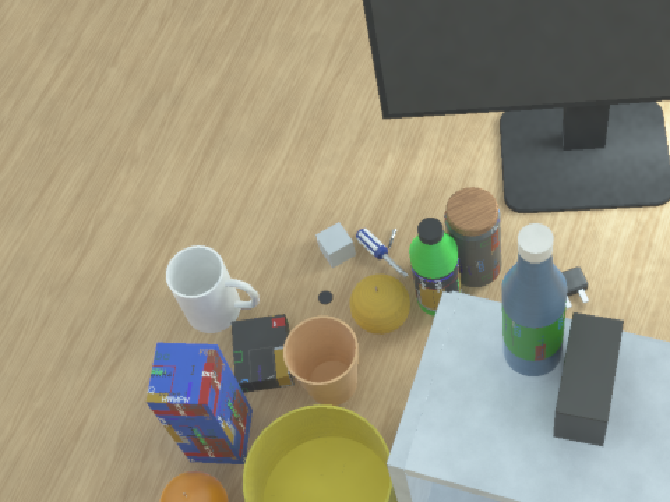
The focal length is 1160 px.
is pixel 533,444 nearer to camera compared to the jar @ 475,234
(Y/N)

Y

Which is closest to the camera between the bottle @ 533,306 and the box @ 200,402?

The bottle is in front.

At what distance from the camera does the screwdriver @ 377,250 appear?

Maybe 5.0 feet.

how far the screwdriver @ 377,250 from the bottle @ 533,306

Roughly 1.6 feet.

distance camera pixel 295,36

It's about 5.7 feet away.

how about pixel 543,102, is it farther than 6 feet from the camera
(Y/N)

N

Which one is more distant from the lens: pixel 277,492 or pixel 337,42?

The farther one is pixel 337,42.

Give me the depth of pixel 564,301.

Maybe 3.5 feet.

